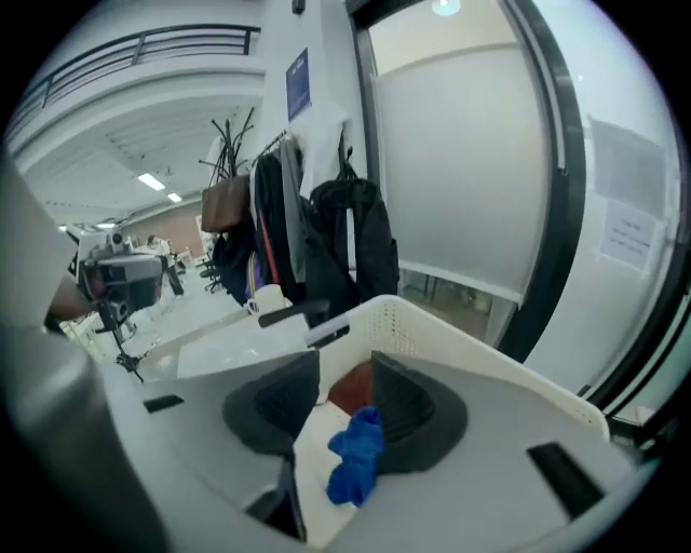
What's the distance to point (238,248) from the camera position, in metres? 0.851 m.
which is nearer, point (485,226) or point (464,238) Point (485,226).
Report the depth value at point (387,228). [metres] 0.505 m.
